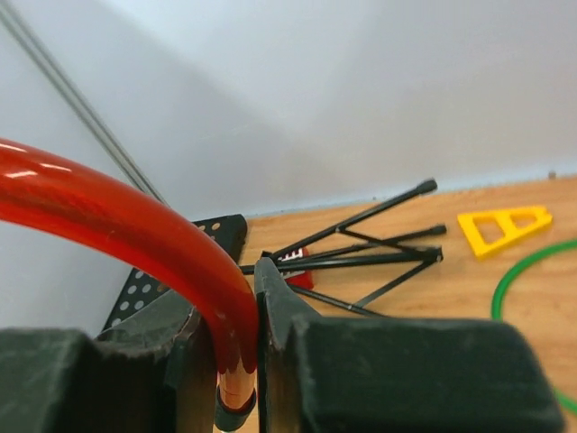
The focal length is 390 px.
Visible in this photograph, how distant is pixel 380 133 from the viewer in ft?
2.476

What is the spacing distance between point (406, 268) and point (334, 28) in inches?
16.65

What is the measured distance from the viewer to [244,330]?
0.089m

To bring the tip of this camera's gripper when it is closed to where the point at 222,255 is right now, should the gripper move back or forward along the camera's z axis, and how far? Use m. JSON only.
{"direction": "back", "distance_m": 0.068}

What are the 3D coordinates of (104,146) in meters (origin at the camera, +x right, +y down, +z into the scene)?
(-0.456, -0.173, 0.916)

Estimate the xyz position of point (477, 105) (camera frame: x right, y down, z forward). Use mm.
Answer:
(315, -187, 675)

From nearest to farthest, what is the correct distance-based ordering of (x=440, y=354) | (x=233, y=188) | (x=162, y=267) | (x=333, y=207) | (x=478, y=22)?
(x=440, y=354) → (x=162, y=267) → (x=478, y=22) → (x=333, y=207) → (x=233, y=188)

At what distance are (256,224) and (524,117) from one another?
0.579 meters

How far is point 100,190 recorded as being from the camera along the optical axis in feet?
0.201

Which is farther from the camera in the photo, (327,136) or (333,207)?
(333,207)

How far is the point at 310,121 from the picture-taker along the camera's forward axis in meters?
0.771

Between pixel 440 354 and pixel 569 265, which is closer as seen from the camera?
pixel 440 354

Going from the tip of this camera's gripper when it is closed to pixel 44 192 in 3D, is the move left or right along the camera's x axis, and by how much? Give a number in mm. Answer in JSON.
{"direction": "left", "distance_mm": 18}

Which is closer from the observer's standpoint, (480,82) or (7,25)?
(480,82)

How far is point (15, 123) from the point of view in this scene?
0.731m

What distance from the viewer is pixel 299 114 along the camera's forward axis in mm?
765

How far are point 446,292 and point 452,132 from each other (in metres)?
0.288

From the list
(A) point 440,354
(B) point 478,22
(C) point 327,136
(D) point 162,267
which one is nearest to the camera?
(A) point 440,354

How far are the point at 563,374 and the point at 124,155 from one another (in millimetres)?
940

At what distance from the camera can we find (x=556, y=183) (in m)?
0.709

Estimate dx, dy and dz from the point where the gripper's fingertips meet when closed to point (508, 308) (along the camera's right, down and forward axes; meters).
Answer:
(0.334, 0.115, 0.437)

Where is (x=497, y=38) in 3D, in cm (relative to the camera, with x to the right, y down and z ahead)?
(30.8, -26.4, 59.8)

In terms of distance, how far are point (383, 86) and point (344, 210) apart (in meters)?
0.285

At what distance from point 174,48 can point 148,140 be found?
0.842 feet

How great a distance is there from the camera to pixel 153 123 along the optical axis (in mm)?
862

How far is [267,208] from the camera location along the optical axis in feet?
3.207

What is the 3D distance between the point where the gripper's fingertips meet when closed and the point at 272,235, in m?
0.756
